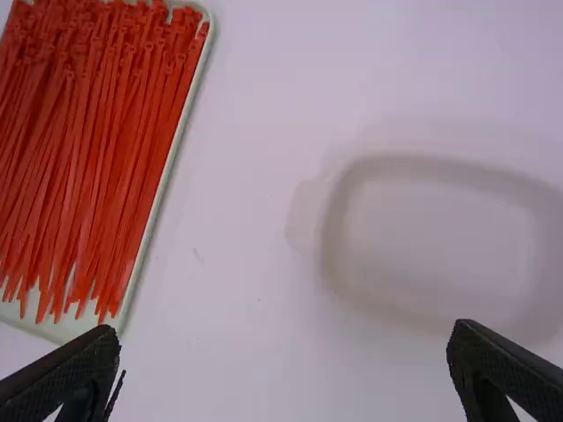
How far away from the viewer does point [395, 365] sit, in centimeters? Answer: 28.6 centimeters, roughly.
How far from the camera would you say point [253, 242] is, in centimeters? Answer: About 32.6 centimeters.
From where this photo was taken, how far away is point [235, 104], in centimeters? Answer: 35.4 centimeters or so.
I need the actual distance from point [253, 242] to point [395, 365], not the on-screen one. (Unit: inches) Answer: That's roughly 6.3 inches.
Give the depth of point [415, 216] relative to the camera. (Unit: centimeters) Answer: The depth is 30.1 centimeters.
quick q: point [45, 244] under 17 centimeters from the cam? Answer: no
